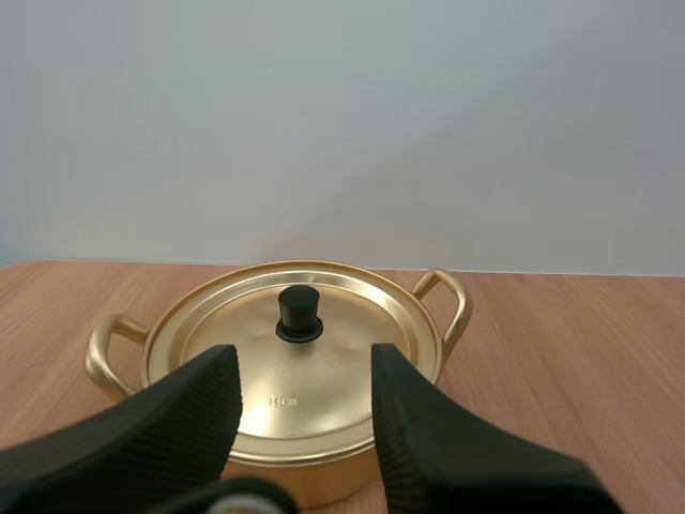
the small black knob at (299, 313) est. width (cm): 2.1
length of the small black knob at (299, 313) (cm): 3.2
